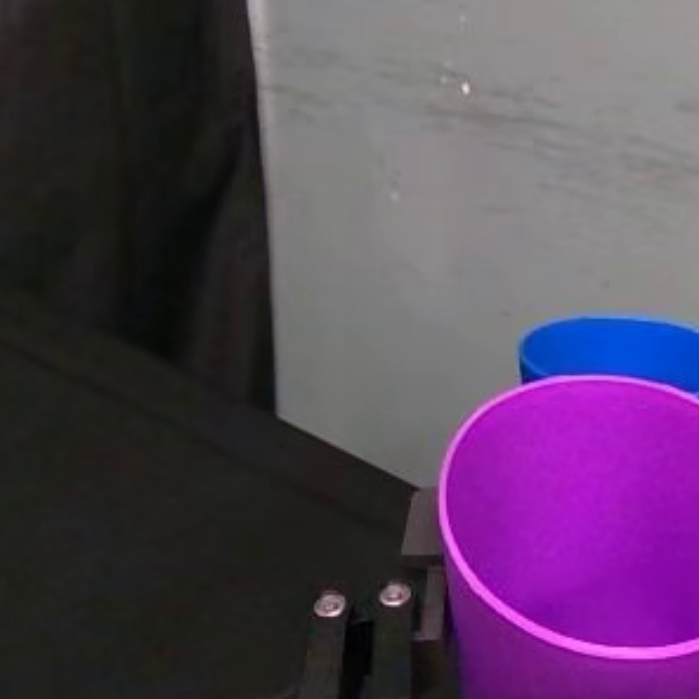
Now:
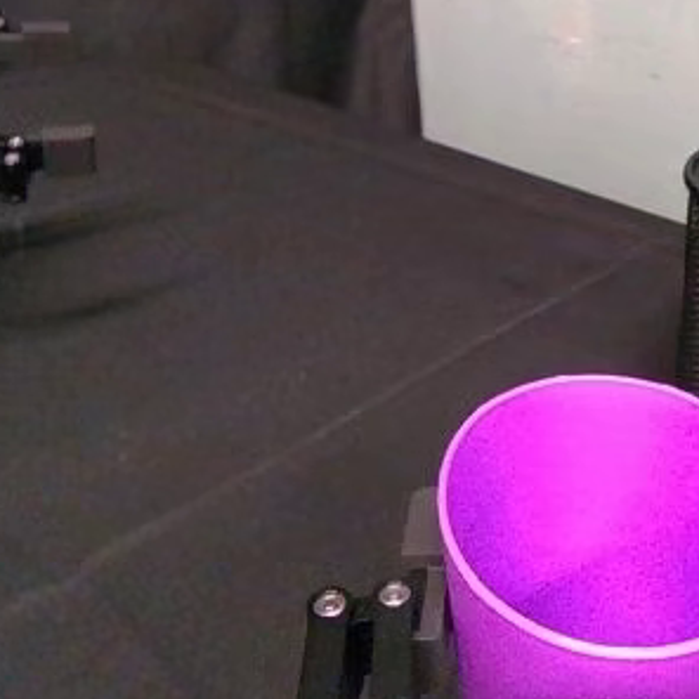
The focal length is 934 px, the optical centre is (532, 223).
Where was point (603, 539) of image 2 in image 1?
moved
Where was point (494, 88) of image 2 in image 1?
[347, 309]
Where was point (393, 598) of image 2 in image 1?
on the gripper
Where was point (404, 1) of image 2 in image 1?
[259, 213]
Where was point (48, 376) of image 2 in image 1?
out of view
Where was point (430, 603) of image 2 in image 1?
on the gripper
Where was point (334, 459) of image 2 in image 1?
out of view
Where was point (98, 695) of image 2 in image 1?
out of view
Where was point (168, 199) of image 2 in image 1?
out of view
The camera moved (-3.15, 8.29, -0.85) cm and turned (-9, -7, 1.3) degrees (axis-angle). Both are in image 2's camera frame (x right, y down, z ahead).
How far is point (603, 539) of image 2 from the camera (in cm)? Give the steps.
Same point in image 1: it moved, so can't triangulate
Depth by eye ≈ 17.0 cm
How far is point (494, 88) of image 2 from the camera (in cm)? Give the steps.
Same point in image 1: (347, 309)
Lens distortion: small
Corrected for the turn = (347, 309) rotated by (9, 7, -1.3) degrees = (464, 164)
Shift in y = 164 − 88 = 76 px
Pixels from centre = 164 − 223 = -59 px
Depth = (focal length × move down − pixels from centre × move ahead) ÷ shift = (934 × 8.29 − (-59) × (-0.85)) ÷ 76 = (7742.86 − 50.15) ÷ 76 = 7692.71 ÷ 76 = 101.2 cm
